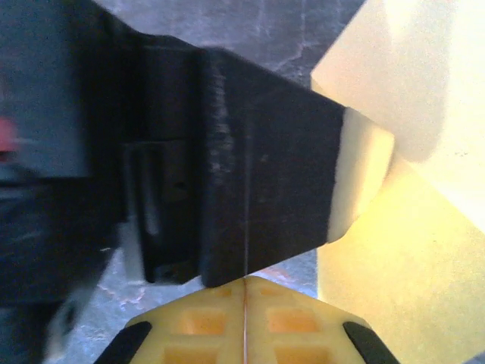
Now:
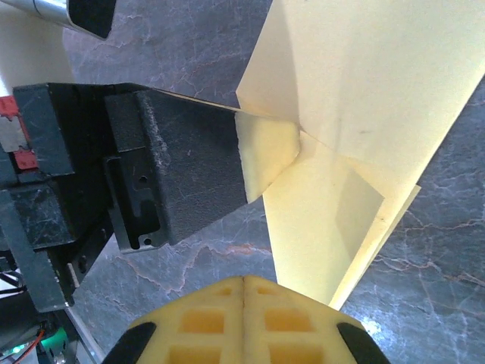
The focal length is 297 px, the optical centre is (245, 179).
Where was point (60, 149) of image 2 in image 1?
moved
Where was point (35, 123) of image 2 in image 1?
moved
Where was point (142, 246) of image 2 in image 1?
moved
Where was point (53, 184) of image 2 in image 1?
moved
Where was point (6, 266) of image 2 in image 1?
out of view
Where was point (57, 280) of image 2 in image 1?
moved
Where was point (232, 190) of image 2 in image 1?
moved
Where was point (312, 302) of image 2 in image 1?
on the gripper
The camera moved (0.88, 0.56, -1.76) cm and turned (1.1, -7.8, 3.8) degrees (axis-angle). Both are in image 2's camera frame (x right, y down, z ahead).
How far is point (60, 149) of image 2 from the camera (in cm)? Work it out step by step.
Match in image 1: it moved, so can't triangulate
Depth ~ 8.0 cm
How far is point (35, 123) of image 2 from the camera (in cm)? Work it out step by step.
Match in image 1: it moved, so can't triangulate
Depth ~ 7.7 cm
